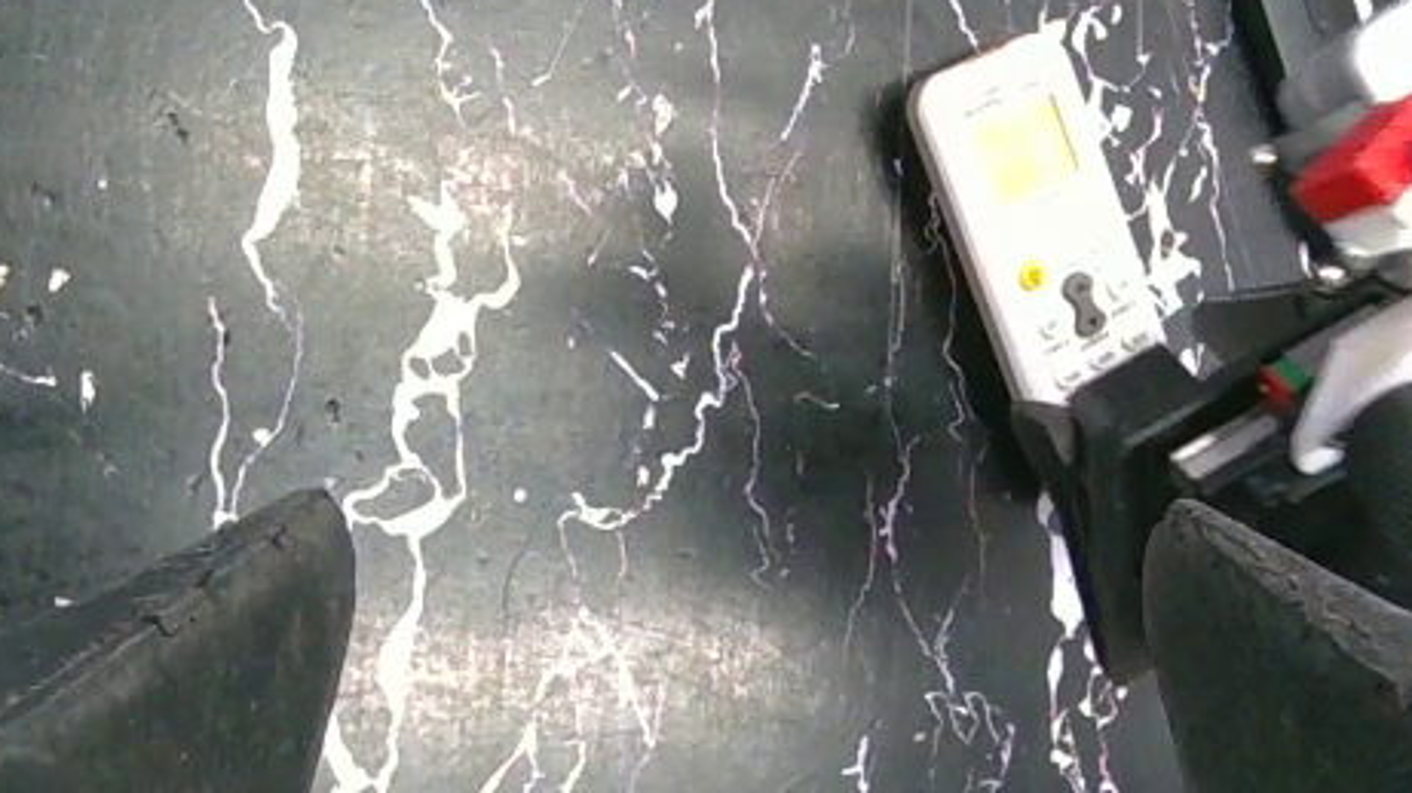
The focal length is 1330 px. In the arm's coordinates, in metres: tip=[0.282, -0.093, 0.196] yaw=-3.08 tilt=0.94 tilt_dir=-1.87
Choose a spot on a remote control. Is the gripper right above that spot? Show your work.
Remote control: pixel (1003, 114)
Spot straight below the gripper: (419, 427)
Gap right in the picture ≈ 0.147 m
Gap up in the picture ≈ 0.081 m
Picture right, in the arm's axes = (cos(yaw), sin(yaw)) = (cos(-3.08), sin(-3.08)) = (-0.998, -0.062)
Picture up, in the arm's axes = (-sin(yaw), cos(yaw)) = (0.062, -0.998)
Move = gap right × picture right + gap up × picture up = 0.147 × (-0.998, -0.062) + 0.081 × (0.062, -0.998) = (-0.142, -0.090) m
New position = tip + move = (0.282, -0.093) + (-0.142, -0.090) = (0.140, -0.183) m
Length of the move = √((-0.142)² + (-0.090)²) = 0.168 m
Lined up (within 0.02 m)? 0.168 ≥ 0.02, so no
